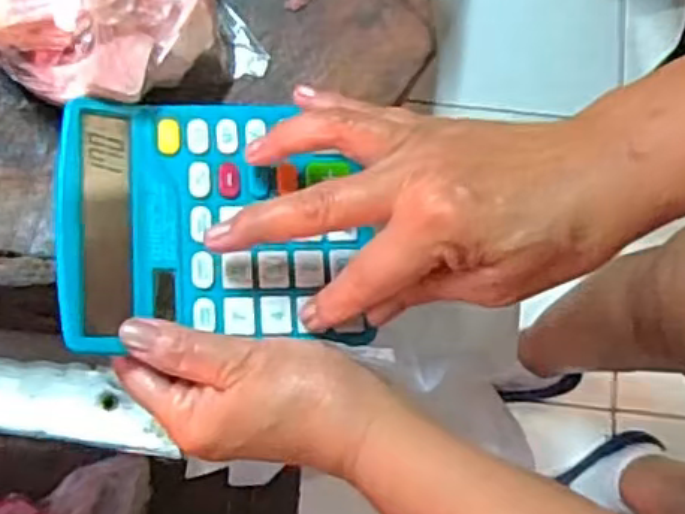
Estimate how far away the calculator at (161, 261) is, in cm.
40.6
